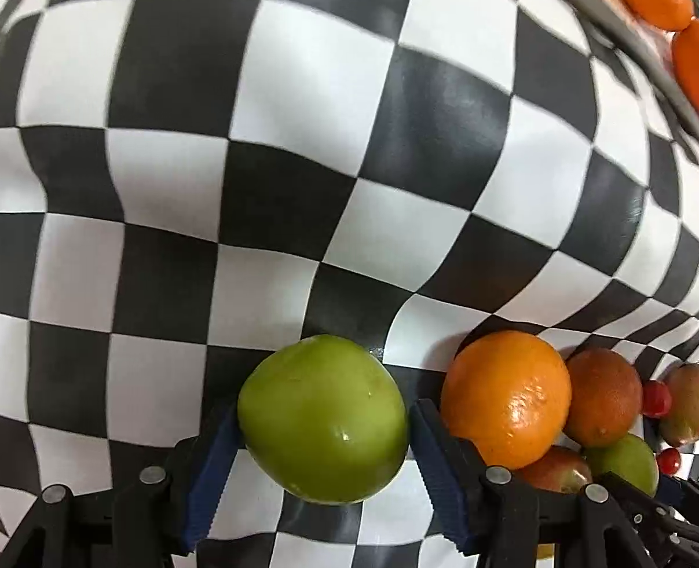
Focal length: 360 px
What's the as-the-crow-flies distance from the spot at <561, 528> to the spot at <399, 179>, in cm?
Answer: The distance is about 9.3 cm.
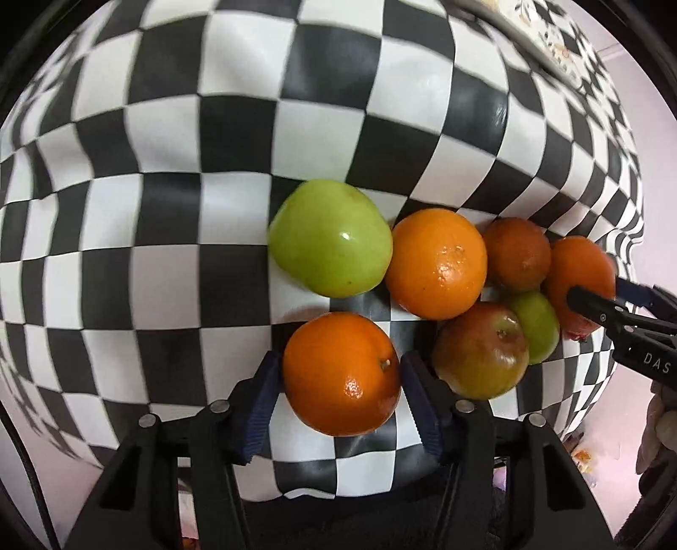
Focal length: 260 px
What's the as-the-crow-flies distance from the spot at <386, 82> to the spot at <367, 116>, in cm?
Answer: The distance is about 1.7 cm.
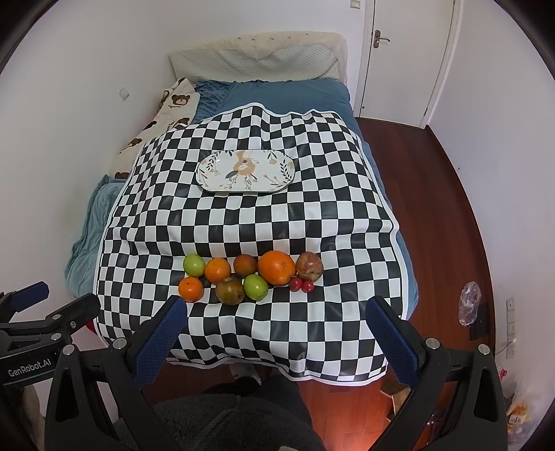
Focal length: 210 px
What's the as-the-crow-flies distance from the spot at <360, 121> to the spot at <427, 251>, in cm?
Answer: The distance is about 170.0 cm.
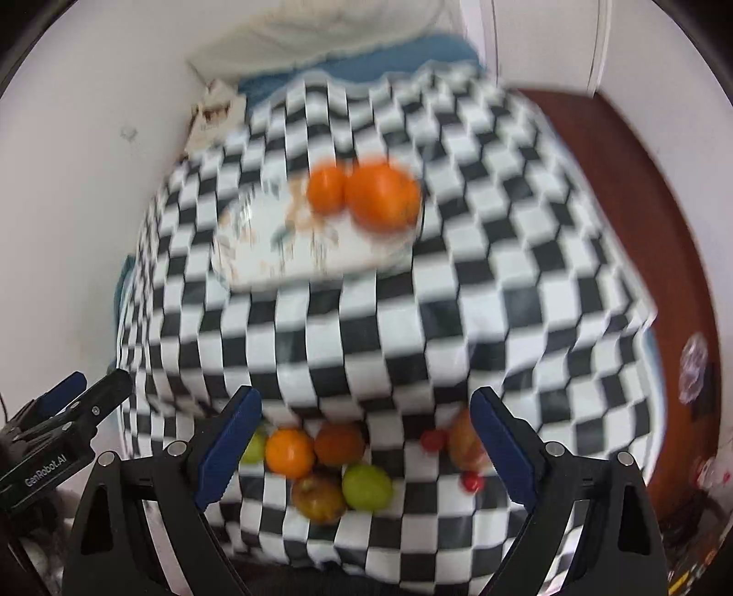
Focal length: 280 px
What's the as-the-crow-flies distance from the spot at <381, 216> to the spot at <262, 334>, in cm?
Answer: The distance is about 18.3 cm.
